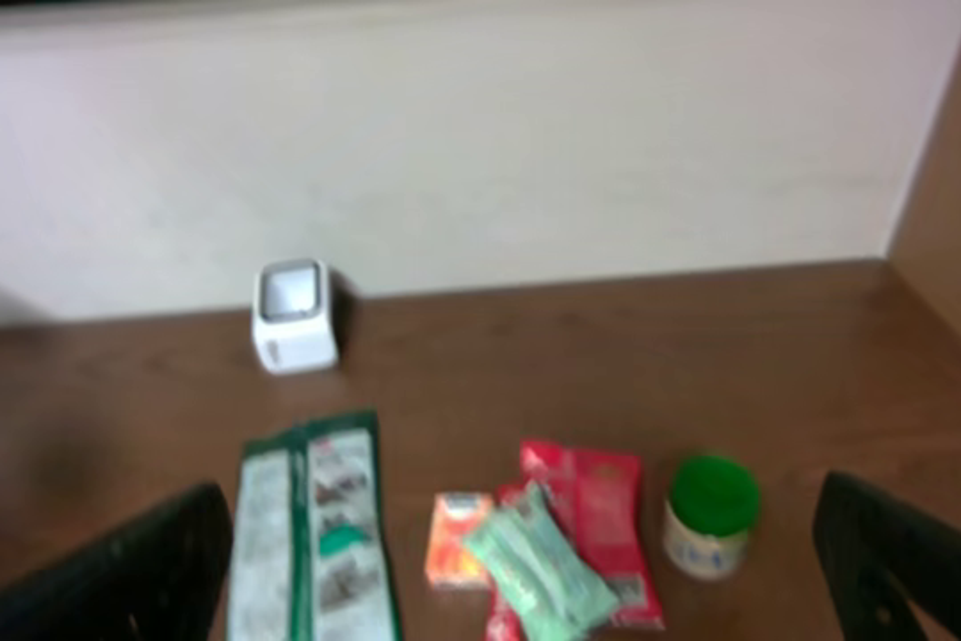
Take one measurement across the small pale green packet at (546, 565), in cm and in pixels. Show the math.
True size ~ 6.1 cm
Opposite edges: (504, 595), (571, 549)
Size in pixels = sqrt((571 - 504)**2 + (595 - 549)**2) = 81 px
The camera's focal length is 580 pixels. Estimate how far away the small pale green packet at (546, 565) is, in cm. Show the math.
Depth = focal length * true size / size in pixels = 580 * 6.1 / 81 = 43.7 cm
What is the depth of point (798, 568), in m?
0.48
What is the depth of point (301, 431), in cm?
61.8
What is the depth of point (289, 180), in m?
0.69
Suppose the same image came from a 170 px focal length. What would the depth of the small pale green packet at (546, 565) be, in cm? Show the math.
Depth = focal length * true size / size in pixels = 170 * 6.1 / 81 = 12.8 cm
